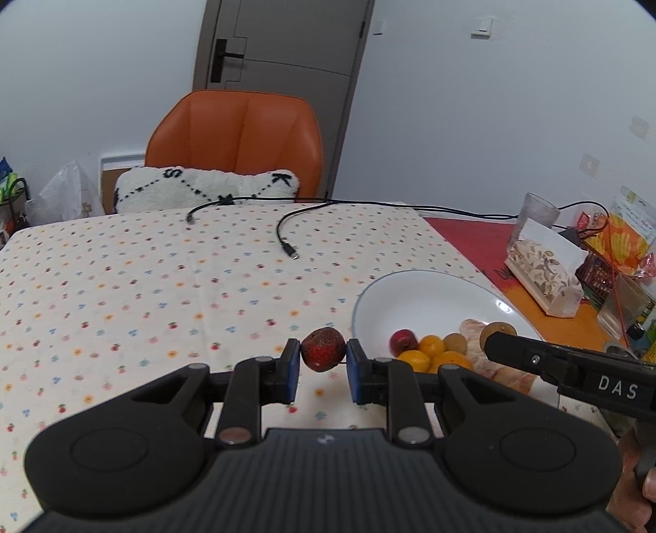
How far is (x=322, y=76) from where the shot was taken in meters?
1.435

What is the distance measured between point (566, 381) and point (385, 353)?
159 mm

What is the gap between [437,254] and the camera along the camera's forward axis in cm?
44.6

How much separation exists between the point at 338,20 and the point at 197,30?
75.5cm

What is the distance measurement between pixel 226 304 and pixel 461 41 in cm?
123.9

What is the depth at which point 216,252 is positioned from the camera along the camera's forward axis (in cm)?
34.4

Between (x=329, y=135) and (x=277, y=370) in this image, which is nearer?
(x=277, y=370)

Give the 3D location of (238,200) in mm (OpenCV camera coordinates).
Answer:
(-211, -179, 706)

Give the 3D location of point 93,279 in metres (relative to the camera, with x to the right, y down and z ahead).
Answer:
(-0.251, 0.005, 0.261)

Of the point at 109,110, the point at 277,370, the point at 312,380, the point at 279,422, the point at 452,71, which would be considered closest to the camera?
the point at 277,370

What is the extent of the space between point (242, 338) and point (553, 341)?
1.285 feet

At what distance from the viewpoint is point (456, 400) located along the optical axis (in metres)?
0.074

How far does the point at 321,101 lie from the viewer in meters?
1.531

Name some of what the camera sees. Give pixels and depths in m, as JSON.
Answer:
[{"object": "white plate", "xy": [417, 287], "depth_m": 0.308}, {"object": "small red fruit", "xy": [323, 354], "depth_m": 0.141}, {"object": "cushion", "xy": [204, 190], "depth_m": 0.676}, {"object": "dotted cloth", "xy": [163, 279], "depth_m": 0.287}, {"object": "orange chair", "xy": [238, 139], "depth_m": 0.760}]

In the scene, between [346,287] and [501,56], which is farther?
[501,56]

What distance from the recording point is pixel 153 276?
0.287 meters

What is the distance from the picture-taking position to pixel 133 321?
0.233m

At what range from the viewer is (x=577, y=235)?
47.0cm
